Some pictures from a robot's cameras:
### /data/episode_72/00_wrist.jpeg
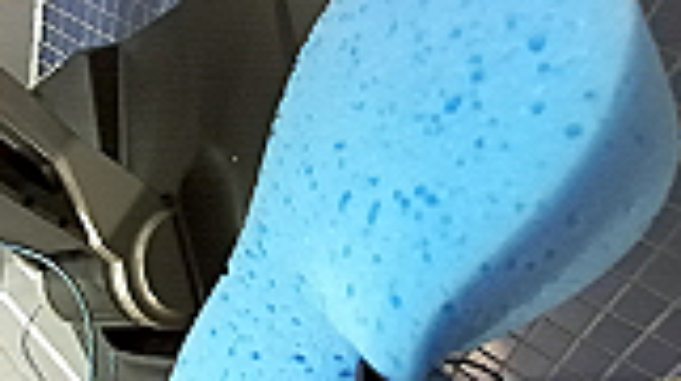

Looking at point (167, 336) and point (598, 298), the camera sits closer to point (167, 336).
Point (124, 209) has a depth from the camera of 0.333 m.
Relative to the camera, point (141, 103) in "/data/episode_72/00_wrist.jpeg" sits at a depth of 0.478 m.
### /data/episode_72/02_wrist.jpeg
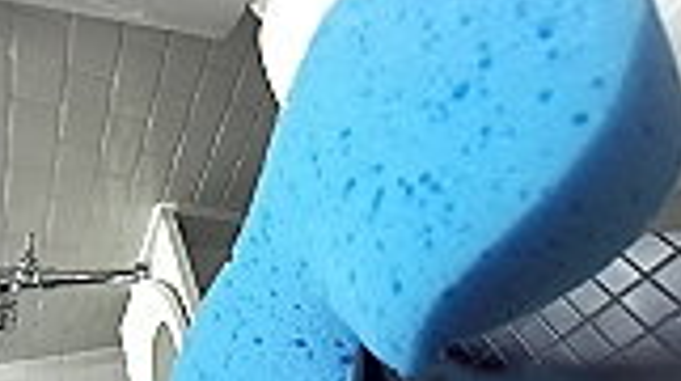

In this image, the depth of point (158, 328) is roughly 0.851 m.
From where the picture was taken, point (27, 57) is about 0.629 m away.
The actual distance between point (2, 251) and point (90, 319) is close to 0.408 m.
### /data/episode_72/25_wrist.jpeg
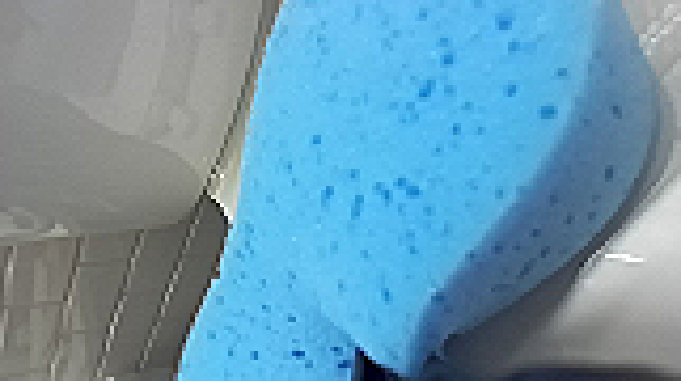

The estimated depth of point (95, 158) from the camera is 0.307 m.
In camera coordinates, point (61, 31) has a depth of 0.253 m.
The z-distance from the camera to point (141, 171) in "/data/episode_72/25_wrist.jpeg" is 0.334 m.
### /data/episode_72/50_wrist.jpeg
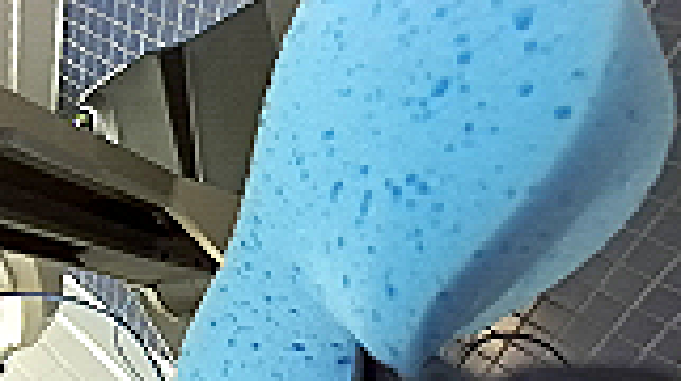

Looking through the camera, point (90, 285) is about 1.028 m away.
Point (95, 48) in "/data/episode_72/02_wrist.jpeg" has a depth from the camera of 0.669 m.
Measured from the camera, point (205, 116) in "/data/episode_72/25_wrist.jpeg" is 0.335 m away.
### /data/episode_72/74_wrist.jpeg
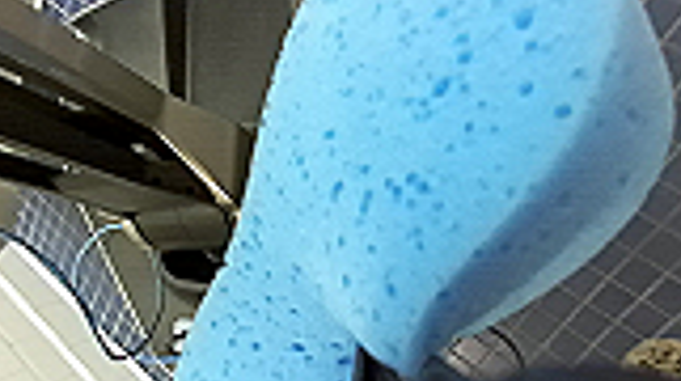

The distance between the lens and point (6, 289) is 0.848 m.
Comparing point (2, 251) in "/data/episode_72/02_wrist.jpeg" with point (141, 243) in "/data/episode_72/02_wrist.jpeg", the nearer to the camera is point (2, 251) in "/data/episode_72/02_wrist.jpeg".
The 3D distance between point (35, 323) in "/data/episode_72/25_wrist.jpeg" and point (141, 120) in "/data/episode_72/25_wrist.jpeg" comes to 0.488 m.
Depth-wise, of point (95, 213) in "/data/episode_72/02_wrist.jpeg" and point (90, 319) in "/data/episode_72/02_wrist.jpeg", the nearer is point (95, 213) in "/data/episode_72/02_wrist.jpeg".
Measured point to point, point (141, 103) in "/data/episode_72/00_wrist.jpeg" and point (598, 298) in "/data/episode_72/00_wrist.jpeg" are 0.660 m apart.
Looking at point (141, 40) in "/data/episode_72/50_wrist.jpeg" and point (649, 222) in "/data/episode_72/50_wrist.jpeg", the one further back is point (141, 40) in "/data/episode_72/50_wrist.jpeg".
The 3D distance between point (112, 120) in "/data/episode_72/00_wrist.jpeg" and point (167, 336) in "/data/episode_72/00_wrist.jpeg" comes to 0.297 m.
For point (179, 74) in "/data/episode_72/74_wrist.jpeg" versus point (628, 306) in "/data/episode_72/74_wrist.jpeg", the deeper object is point (628, 306) in "/data/episode_72/74_wrist.jpeg".
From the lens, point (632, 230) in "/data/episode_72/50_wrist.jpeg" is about 0.543 m away.
